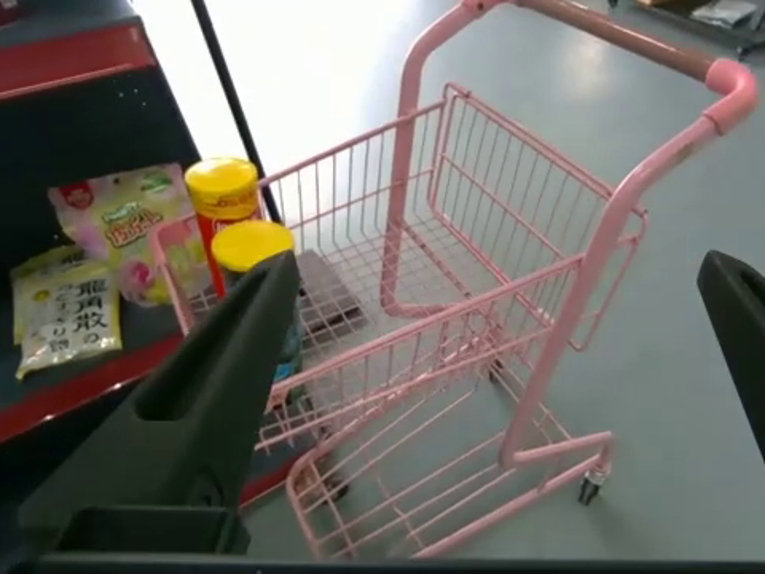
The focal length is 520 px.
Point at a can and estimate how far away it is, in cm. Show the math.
Position in the image: (222, 177)
Edge pixels: (199, 231), (260, 214)
Size in the image = sqrt((260 - 199)^2 + (231 - 214)^2) = 63 px
Actual size: about 6.5 cm
Depth = focal length * actual size / size in the image = 520 * 6.5 / 63 = 53.7 cm
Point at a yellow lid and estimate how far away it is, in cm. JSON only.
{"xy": [251, 241], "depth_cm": 43.8}
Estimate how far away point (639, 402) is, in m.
1.233
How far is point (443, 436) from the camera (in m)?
1.149
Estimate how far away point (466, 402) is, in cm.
120.2
